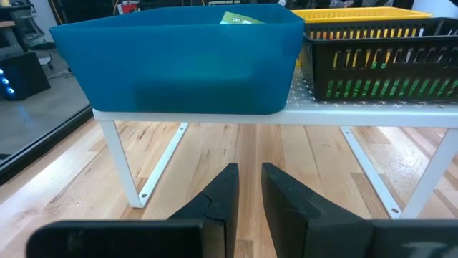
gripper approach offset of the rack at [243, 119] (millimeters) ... 88
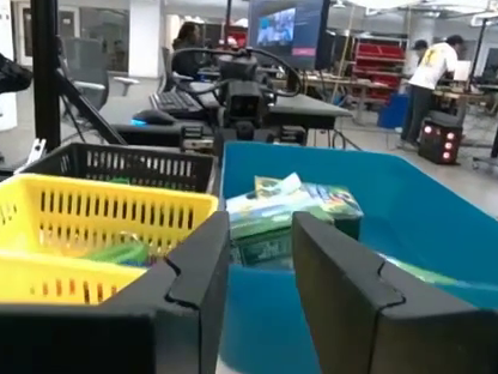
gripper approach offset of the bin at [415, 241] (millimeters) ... 205
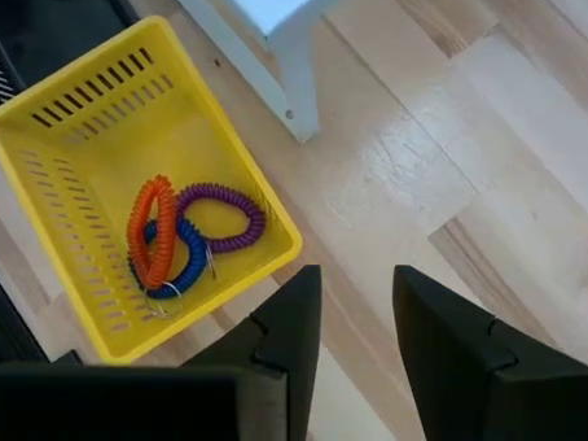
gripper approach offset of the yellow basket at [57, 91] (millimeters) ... 145
